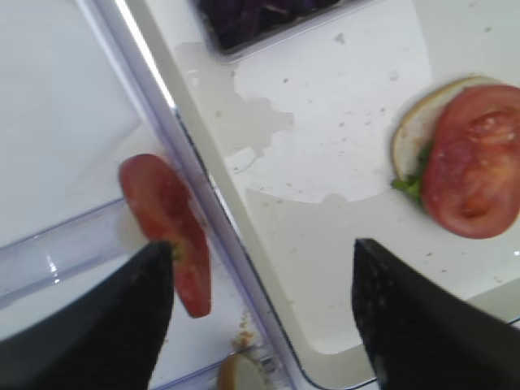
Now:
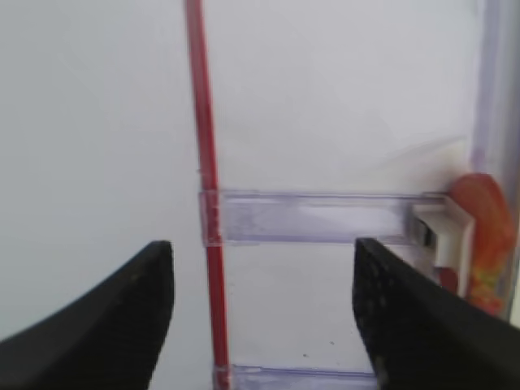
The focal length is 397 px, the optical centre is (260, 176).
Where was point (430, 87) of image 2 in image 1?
[73, 91]
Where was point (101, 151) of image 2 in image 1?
out of view
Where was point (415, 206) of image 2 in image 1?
hidden
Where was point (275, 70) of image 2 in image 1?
out of view
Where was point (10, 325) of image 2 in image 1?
out of view
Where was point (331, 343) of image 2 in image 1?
hidden
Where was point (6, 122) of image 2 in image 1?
out of view
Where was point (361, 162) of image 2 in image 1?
[56, 187]
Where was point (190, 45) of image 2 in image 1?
out of view
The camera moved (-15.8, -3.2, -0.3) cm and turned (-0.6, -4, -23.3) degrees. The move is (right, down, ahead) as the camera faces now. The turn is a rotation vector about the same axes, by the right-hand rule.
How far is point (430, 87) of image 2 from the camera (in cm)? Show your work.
Same point in image 1: (73, 91)
Lens distortion: small
Without the rotation = (73, 91) rotated by (0.6, 4, 23.3) degrees = (153, 29)
Parallax in x = 153 - 430 = -277 px
Pixels from centre = 153 - 260 = -107 px
Depth = (focal length * move right - pixels from centre * move ahead) / parallax = (397 * (-15.8) - (-107) * (-0.3)) / (-277) = (-6272.6 - 32.1) / (-277) = -6304.7 / (-277) = 22.8 cm
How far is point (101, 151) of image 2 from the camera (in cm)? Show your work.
Same point in image 1: out of view, so can't triangulate
Depth by eye: about 25.6 cm
